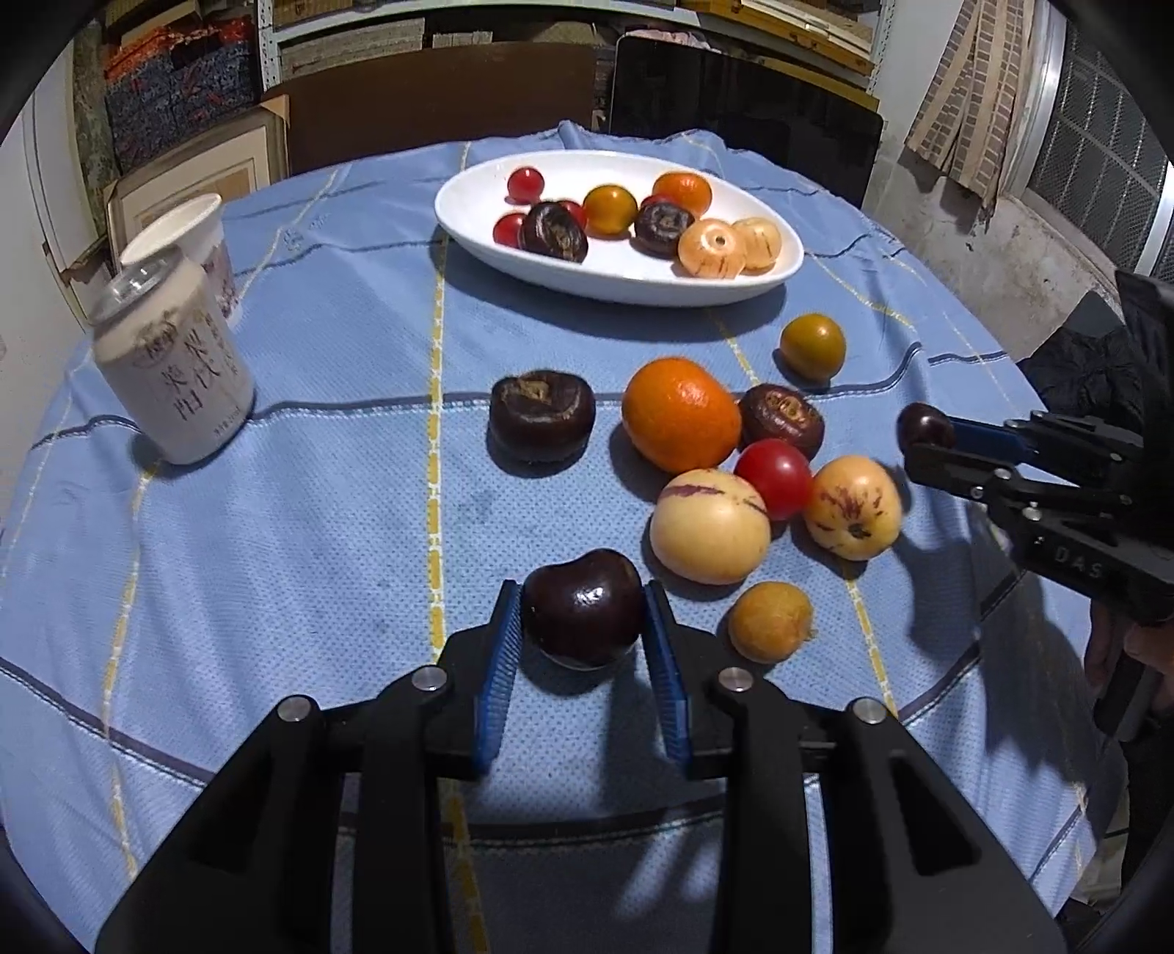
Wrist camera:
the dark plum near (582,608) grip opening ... 32 millimetres
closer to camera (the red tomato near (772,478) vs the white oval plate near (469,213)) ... the red tomato
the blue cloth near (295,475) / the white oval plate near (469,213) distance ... 222 millimetres
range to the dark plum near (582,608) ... 108 millimetres
